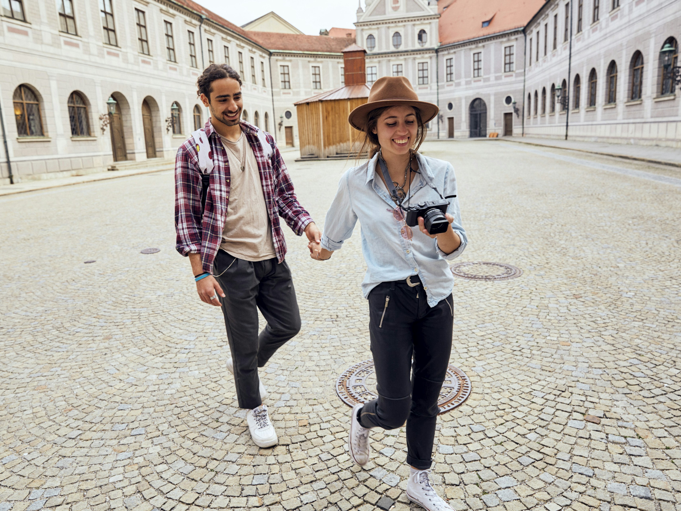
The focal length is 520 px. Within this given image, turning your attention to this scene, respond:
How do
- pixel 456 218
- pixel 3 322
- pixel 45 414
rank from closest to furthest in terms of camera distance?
pixel 456 218, pixel 45 414, pixel 3 322

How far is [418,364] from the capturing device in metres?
2.32

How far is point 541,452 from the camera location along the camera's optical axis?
2.69 metres

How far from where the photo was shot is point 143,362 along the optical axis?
13.1 ft

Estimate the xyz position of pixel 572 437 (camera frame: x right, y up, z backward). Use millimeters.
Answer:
(1237, -972, -2804)

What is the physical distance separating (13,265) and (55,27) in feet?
68.9

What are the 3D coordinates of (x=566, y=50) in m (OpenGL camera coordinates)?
(15.58, 14.13, -36.22)

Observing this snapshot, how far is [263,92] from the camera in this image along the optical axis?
50.2 meters

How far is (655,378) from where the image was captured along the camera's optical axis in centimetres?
340

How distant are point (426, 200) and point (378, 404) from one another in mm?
956

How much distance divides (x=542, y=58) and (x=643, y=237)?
4244cm

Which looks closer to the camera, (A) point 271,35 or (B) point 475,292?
(B) point 475,292

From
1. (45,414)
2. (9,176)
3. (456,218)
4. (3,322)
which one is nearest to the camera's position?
(456,218)

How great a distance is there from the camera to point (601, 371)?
3534mm

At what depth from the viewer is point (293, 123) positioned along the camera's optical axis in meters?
54.4

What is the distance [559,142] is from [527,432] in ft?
109

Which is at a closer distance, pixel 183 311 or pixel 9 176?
pixel 183 311

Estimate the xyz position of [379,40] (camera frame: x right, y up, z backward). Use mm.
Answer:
(4314, 23993, -58558)

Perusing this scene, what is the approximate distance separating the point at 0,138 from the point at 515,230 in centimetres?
2071

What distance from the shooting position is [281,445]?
2.87 meters

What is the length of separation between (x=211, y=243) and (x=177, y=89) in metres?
34.7

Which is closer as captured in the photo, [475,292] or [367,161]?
[367,161]

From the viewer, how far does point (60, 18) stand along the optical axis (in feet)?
78.4
